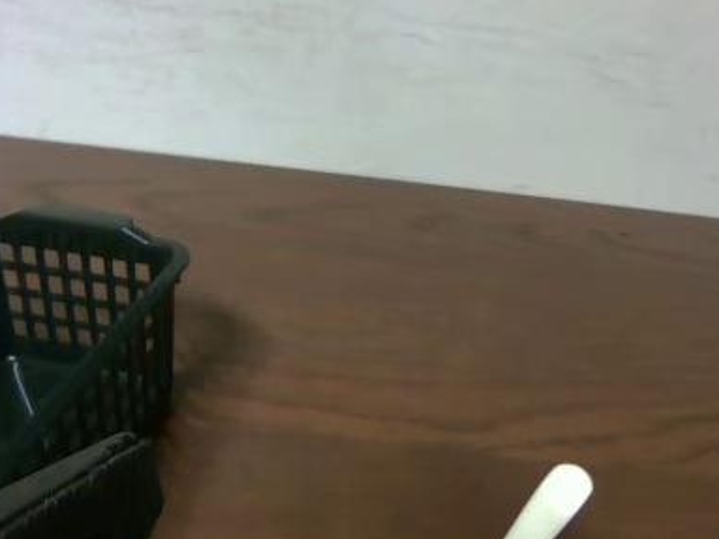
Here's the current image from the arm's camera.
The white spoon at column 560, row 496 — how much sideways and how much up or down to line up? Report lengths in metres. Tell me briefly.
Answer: You'd go 0.060 meters right and 0.160 meters down.
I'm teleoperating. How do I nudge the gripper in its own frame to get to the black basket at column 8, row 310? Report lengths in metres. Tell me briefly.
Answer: Go 0.229 meters left, 0.082 meters down and 0.208 meters forward.
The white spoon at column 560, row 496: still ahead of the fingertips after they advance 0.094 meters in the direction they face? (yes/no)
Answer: yes
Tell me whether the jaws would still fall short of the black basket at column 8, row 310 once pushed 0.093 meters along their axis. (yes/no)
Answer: yes
